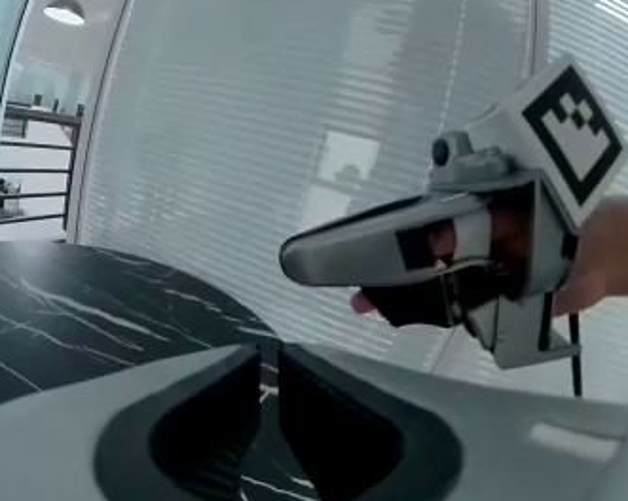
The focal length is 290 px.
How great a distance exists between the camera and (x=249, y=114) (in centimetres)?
60.0

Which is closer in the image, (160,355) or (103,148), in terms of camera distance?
(160,355)

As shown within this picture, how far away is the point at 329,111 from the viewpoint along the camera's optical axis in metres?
0.569

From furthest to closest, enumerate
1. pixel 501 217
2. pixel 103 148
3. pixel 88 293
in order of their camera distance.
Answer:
pixel 103 148 > pixel 88 293 > pixel 501 217

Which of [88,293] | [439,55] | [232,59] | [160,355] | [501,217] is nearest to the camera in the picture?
[501,217]

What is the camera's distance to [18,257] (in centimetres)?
41.6

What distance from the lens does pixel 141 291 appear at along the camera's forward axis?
0.522 metres

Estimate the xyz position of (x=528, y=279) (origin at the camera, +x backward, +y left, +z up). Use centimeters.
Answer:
(-12.6, -10.3, -1.6)

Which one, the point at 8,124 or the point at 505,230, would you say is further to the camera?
the point at 8,124

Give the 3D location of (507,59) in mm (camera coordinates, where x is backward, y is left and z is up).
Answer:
(-477, -424, 380)

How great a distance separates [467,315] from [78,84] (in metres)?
3.299

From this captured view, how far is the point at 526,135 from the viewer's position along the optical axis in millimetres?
123

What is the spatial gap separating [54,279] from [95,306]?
0.394 ft

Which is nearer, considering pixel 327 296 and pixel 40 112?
pixel 327 296

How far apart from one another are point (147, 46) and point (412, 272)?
2.990ft

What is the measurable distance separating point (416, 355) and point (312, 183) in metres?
0.453

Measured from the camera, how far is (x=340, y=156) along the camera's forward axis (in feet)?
1.926

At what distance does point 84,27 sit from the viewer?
1.734 m

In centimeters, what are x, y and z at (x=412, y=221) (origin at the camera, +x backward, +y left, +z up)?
(-13.5, -4.7, 1.3)

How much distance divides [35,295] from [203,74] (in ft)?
2.037

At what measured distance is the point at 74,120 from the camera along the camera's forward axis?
1.520 metres

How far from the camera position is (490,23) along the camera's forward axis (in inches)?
18.24

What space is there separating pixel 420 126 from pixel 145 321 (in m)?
0.647
